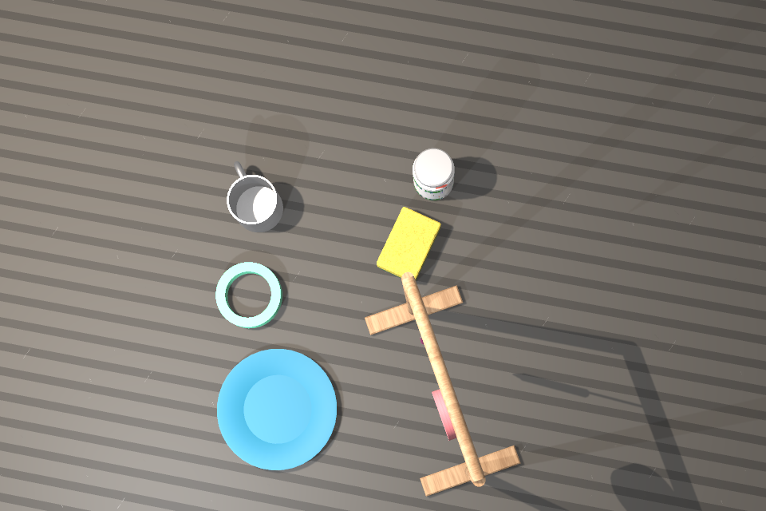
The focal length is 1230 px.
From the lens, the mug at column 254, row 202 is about 2.04 m away.
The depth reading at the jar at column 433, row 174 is 1.93 m.
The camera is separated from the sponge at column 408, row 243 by 1.99 m.
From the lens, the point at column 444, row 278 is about 2.02 m away.
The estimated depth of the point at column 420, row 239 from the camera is 1.99 m.
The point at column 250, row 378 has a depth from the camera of 2.00 m.
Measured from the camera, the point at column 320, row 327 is 2.01 m away.
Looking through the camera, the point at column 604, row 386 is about 1.98 m away.
